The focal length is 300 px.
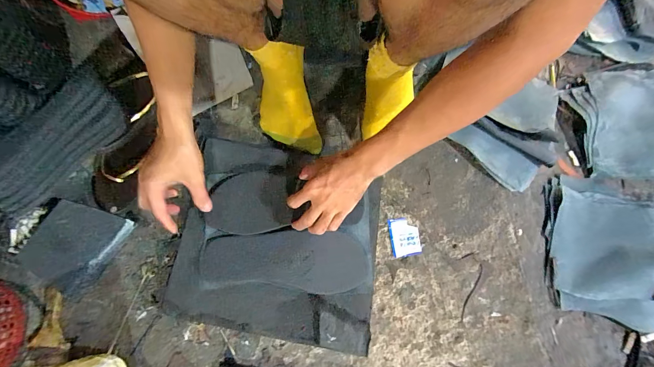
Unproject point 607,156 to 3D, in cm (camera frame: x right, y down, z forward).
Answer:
(54.9, -5.2, 59.5)

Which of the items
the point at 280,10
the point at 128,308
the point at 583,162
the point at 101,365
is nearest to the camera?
the point at 280,10

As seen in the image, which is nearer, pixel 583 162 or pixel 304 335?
pixel 304 335

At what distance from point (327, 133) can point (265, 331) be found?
0.353 m

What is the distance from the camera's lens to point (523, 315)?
50.4 centimetres

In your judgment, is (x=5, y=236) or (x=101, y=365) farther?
(x=5, y=236)

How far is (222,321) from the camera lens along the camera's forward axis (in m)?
0.482

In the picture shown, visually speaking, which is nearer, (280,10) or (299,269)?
(280,10)

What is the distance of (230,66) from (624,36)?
0.822 m

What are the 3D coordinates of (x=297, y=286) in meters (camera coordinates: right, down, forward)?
(-0.047, 0.165, 0.488)

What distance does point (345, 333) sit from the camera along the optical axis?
1.537ft

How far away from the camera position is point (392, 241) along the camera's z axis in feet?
1.758

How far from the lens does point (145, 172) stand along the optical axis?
0.408 m

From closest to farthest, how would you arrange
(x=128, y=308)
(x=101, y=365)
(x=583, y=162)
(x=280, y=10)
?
(x=280, y=10), (x=101, y=365), (x=128, y=308), (x=583, y=162)

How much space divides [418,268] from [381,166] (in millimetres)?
220

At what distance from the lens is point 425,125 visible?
360mm

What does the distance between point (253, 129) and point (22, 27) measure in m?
0.429

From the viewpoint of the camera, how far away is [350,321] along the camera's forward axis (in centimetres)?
47.3

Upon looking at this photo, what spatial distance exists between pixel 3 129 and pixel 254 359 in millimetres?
551

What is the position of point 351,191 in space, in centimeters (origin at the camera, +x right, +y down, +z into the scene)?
(3.5, 1.2, 43.3)

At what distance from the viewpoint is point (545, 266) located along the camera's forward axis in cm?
52.9

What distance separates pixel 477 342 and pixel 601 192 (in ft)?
1.238

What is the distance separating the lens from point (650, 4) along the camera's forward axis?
0.629 meters
